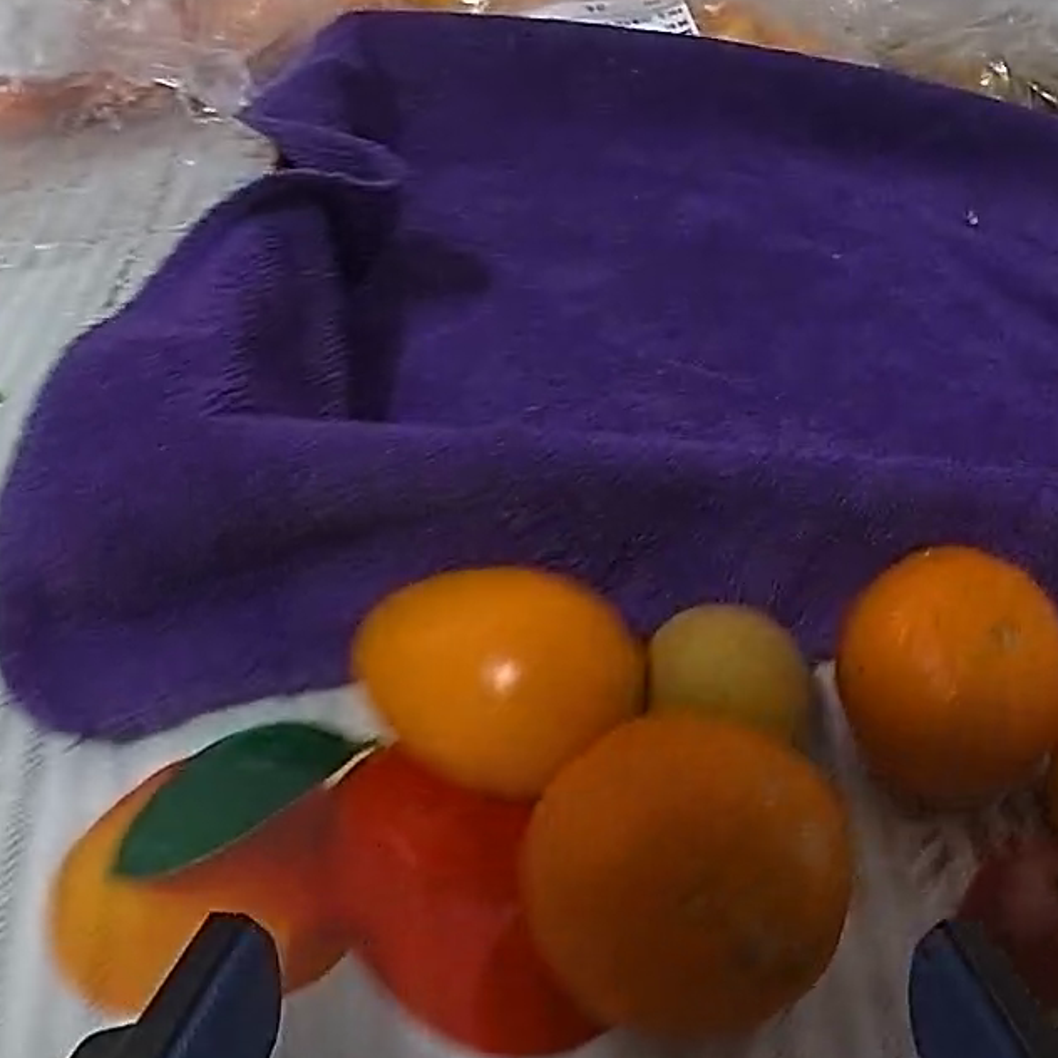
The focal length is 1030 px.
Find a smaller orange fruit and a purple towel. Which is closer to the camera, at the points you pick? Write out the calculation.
Smaller orange fruit: at (950, 658), depth ≈ 14.3 cm
Purple towel: at (662, 318), depth ≈ 22.4 cm
Depths: 14.3 < 22.4
Answer: smaller orange fruit
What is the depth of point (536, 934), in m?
0.122
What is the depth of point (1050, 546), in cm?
16.1
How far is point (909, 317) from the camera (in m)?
0.244
